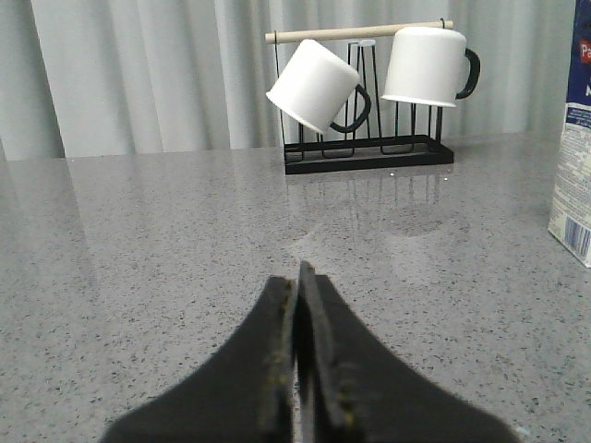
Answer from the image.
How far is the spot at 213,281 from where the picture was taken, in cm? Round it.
That's 34cm.
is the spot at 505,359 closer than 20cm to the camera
no
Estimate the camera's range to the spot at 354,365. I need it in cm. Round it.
It's 7cm away.
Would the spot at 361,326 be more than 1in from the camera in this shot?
yes
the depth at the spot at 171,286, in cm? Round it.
Close to 34cm.
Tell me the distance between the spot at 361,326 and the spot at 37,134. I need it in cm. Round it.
~86cm
